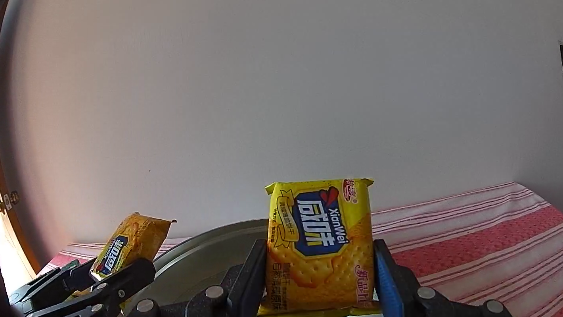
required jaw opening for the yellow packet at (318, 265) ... 4.7 cm
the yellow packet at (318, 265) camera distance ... 10.1 cm
